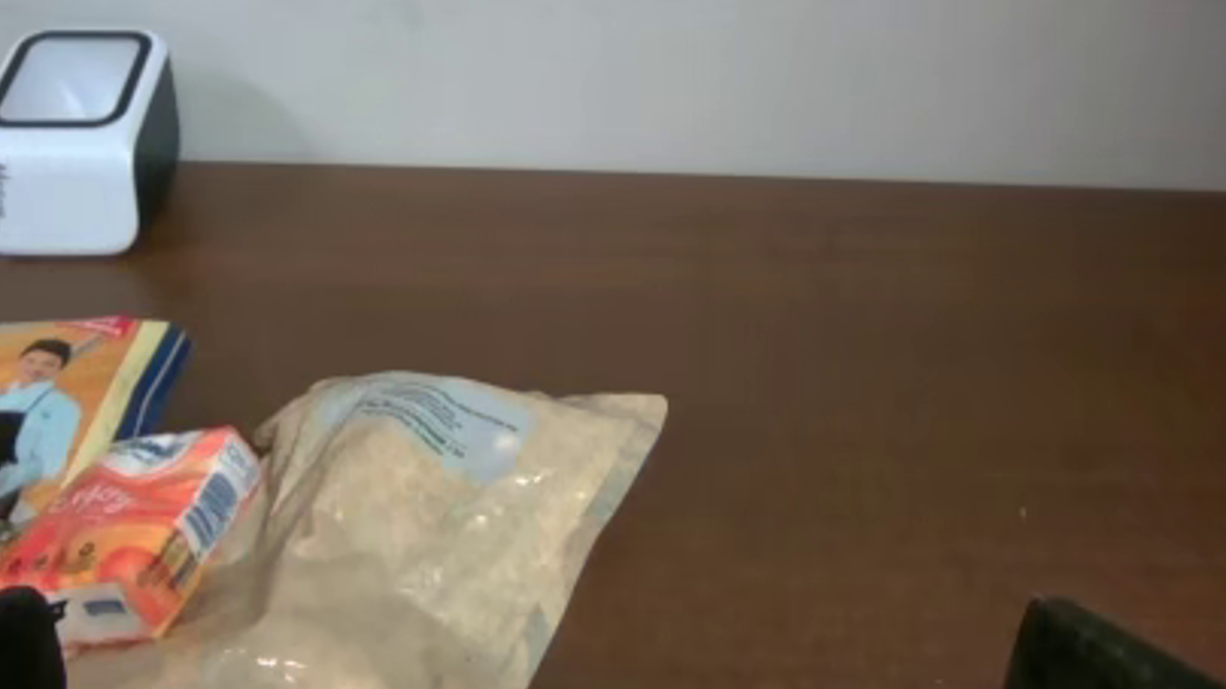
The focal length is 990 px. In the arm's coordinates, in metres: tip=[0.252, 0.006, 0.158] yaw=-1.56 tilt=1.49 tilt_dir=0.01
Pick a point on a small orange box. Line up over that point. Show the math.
Small orange box: at (119, 544)
Spot straight below the gripper: below the picture
Offset right in the picture ≈ -0.115 m
Offset up in the picture ≈ 0.139 m
Picture right, in the arm's axes = (cos(yaw), sin(yaw)) = (cos(-1.56), sin(-1.56)) = (0.011, -1.000)
Picture up, in the arm's axes = (-sin(yaw), cos(yaw)) = (1.000, 0.011)
Move = offset right × picture right + offset up × picture up = -0.115 × (0.011, -1.000) + 0.139 × (1.000, 0.011) = (0.138, 0.117) m
New position = tip + move = (0.252, 0.006) + (0.138, 0.117) = (0.390, 0.123) m
Length of the move = √(0.138² + 0.117²) = 0.181 m
Lined up before the move (within 0.02 m)? 0.181 ≥ 0.02, so no
